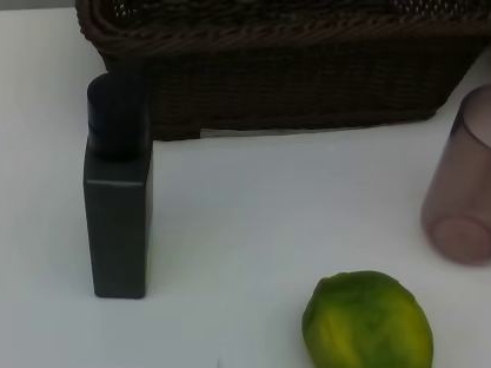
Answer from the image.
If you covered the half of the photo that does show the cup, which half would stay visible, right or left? left
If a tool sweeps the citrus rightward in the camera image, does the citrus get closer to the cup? yes
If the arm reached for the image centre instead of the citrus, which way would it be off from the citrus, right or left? left
